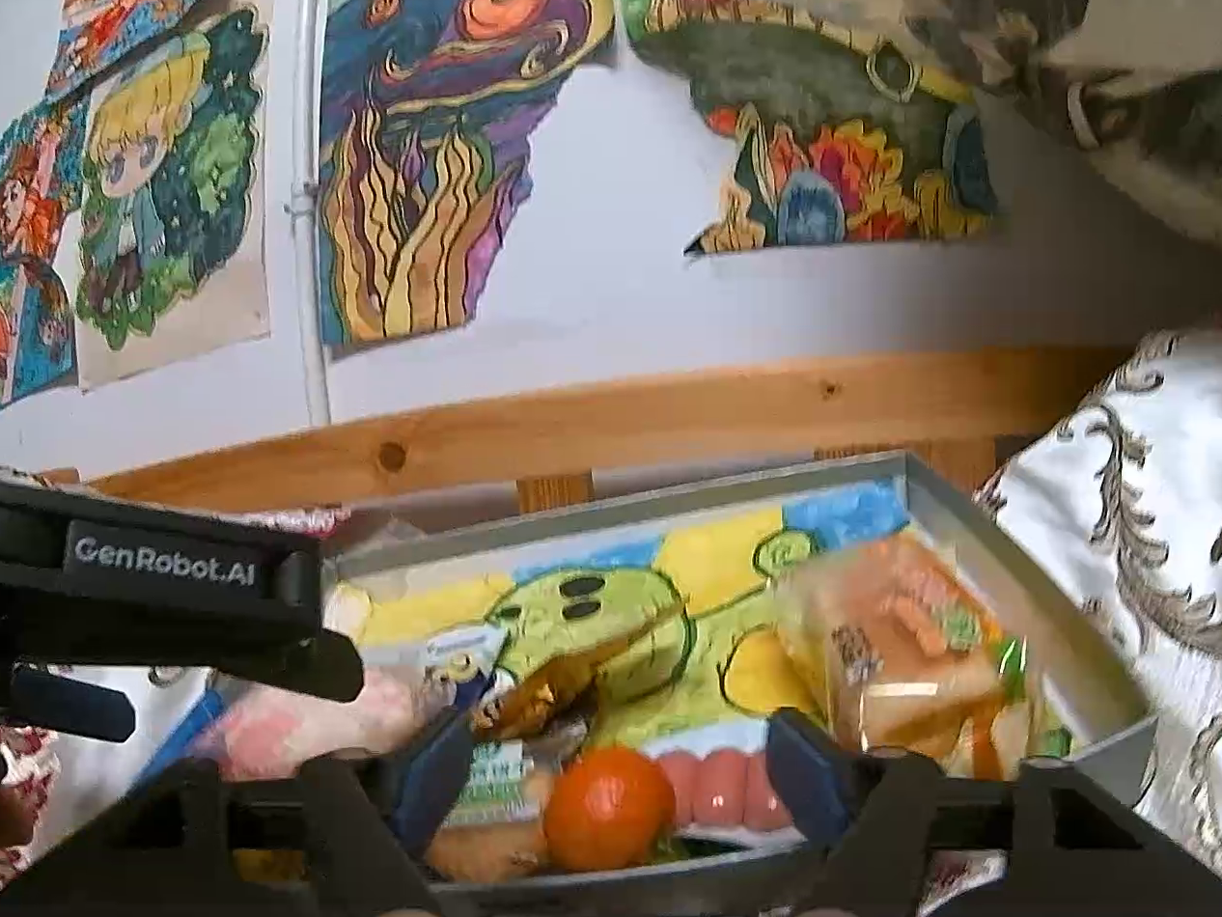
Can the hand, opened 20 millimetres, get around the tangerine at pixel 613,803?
No
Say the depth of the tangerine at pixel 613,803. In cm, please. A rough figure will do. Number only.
17
